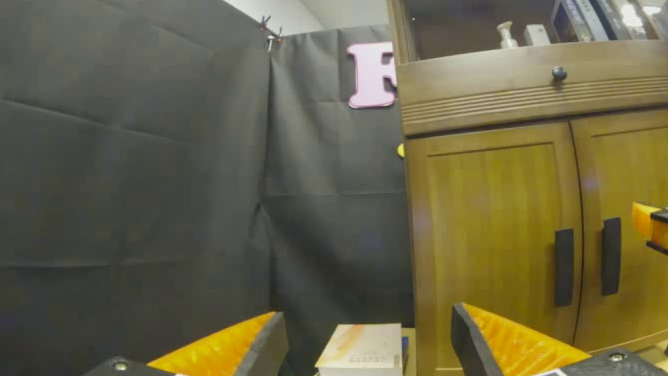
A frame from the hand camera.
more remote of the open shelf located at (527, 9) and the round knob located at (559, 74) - The open shelf
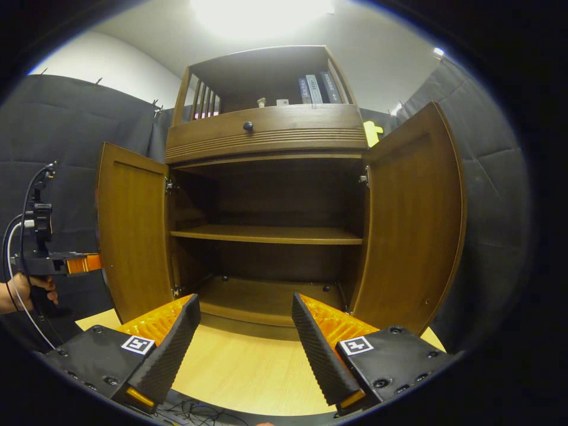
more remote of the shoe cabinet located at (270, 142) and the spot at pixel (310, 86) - The spot at pixel (310, 86)
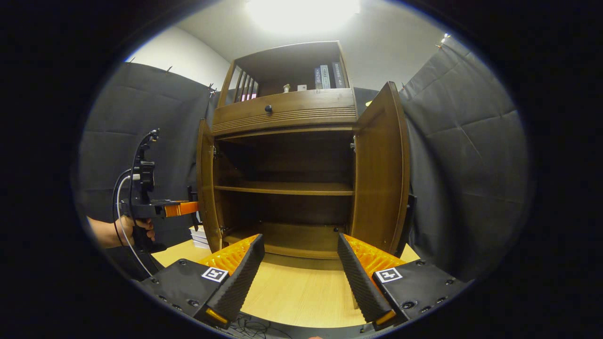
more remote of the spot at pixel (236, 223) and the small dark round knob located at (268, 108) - The spot at pixel (236, 223)
